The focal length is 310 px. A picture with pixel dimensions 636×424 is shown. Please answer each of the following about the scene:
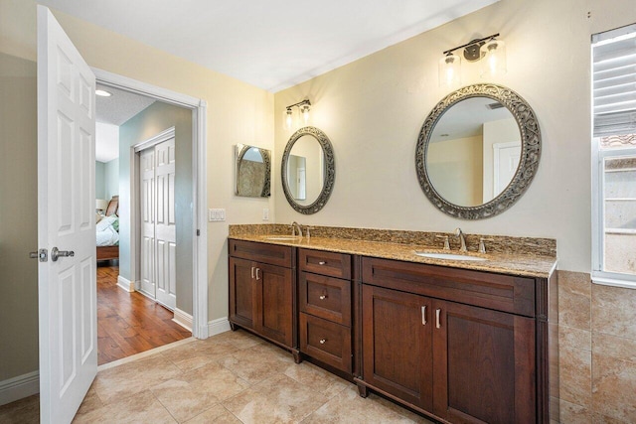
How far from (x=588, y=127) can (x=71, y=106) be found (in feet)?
8.98

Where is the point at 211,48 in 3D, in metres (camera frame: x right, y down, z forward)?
(-0.86, -1.32, 2.46)

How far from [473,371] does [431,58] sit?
196 centimetres

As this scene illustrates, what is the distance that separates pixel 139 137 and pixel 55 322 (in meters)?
3.16

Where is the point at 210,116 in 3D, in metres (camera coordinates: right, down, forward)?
(-0.99, -0.87, 2.80)

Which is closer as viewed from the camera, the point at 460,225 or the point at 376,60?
the point at 460,225

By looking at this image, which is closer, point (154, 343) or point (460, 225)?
point (460, 225)

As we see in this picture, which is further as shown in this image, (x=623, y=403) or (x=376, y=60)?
(x=376, y=60)

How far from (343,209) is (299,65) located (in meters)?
1.35

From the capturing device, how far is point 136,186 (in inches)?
166

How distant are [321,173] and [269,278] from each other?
1.07m

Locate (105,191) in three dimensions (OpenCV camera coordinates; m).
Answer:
(-5.87, -0.58, 8.47)

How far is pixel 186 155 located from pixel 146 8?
134cm

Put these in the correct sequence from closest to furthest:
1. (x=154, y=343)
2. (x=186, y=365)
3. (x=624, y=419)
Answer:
(x=624, y=419) → (x=186, y=365) → (x=154, y=343)

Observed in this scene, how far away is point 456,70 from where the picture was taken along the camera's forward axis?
2.01m

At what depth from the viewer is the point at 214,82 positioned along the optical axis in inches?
111

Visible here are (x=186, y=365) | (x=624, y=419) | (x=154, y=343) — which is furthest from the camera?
(x=154, y=343)

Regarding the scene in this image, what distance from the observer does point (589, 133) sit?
5.20ft

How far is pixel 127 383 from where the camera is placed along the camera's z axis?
201 cm

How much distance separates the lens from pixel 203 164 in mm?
2736

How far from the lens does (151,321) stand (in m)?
3.16

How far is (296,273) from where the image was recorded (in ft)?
7.44

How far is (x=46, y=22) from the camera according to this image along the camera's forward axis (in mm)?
1382
